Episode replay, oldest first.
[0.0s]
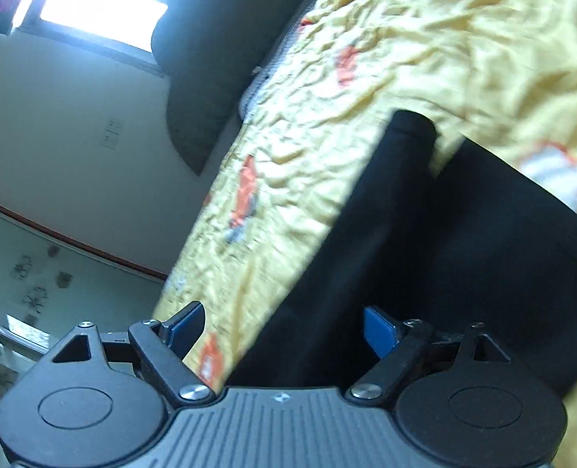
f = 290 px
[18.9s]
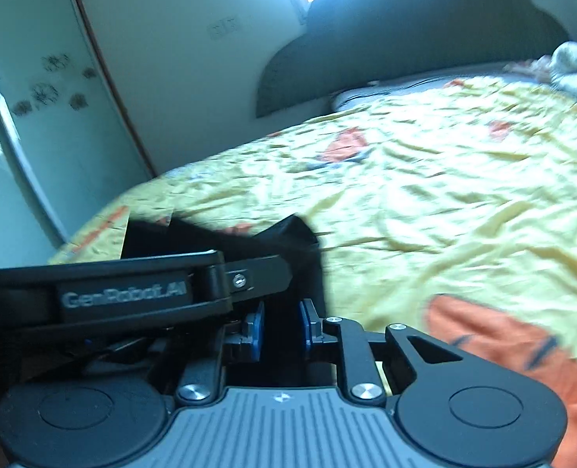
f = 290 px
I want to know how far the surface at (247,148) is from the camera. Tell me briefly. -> About 724 mm.
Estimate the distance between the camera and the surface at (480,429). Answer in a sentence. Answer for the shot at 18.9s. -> It's about 38 mm away.
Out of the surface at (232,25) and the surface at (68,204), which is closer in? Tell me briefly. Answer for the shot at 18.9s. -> The surface at (68,204), by the look of it.
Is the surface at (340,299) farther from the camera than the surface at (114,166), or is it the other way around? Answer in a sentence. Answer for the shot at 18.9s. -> It's the surface at (114,166).
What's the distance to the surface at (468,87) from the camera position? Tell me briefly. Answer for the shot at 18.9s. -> Roughly 569 mm.
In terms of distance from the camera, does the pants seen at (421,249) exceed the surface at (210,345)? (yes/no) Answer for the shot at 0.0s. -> No
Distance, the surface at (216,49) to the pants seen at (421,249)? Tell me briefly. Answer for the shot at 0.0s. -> 1365 mm
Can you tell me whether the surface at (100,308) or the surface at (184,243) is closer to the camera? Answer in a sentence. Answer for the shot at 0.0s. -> The surface at (100,308) is the nearer one.
